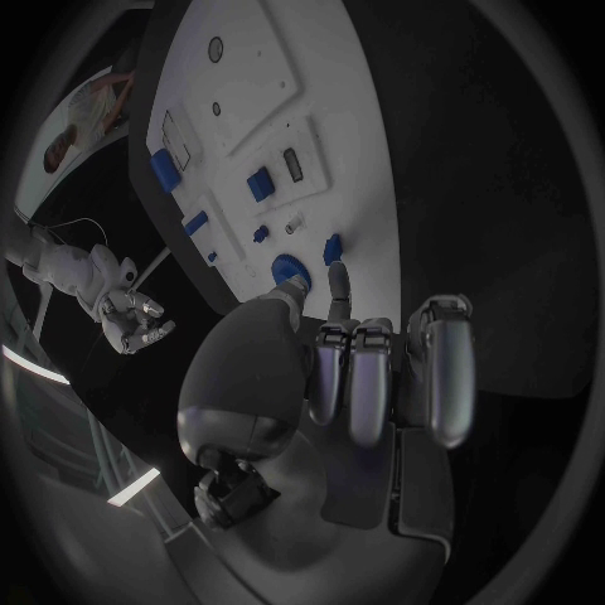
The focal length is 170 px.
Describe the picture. A robot hand reaches toward a white table with blue parts and white boards on it, with another robot hand and a person off to the side.
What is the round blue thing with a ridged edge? a gear
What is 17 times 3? 51
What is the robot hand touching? a blue part
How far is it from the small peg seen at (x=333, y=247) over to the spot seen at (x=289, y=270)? around 8.0 cm
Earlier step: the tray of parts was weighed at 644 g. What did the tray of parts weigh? 644 g
